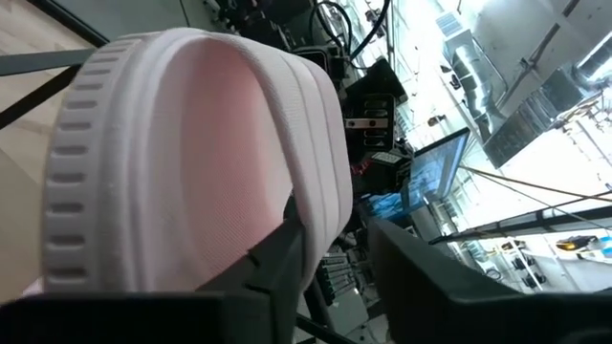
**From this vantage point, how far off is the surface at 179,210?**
Approximately 0.11 m.

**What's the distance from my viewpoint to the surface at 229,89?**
Approximately 0.13 m.

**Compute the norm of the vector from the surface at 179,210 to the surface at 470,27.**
Approximately 4.24 m.

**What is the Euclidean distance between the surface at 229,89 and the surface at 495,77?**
Approximately 4.08 m.

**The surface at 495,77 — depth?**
Approximately 3.45 m.

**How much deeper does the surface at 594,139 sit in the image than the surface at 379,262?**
Approximately 2.17 m.

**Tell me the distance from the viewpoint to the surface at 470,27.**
Approximately 3.50 m.

